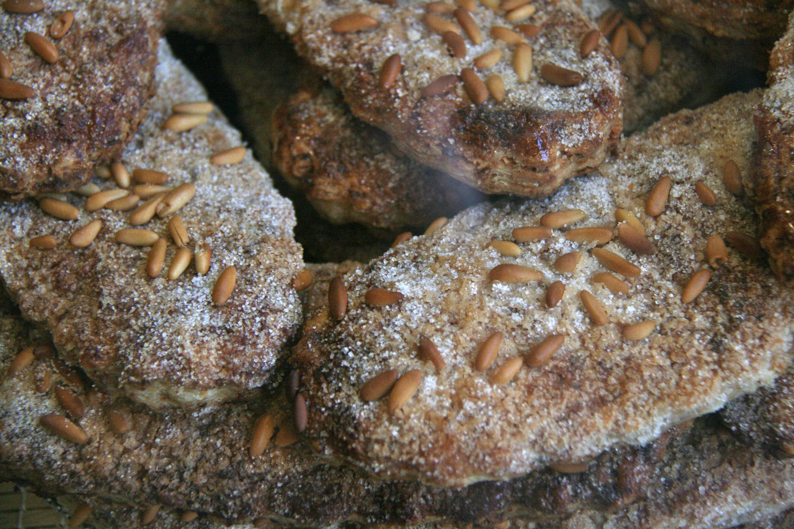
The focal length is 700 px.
The toasted nut at [514, 273] is at a depth of 17.5 centimetres.
The breadth of the toasted nut at [514, 273] is about 0.5 centimetres.
The estimated length of the toasted nut at [514, 273] is 1.4 centimetres.
